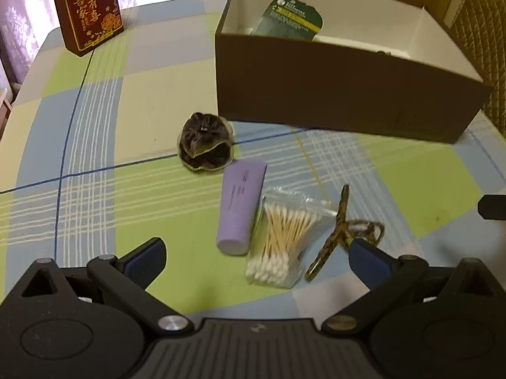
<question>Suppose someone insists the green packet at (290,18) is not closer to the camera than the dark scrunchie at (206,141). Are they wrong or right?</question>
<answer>right</answer>
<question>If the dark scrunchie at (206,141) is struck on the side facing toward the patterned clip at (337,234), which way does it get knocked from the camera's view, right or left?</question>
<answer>left</answer>
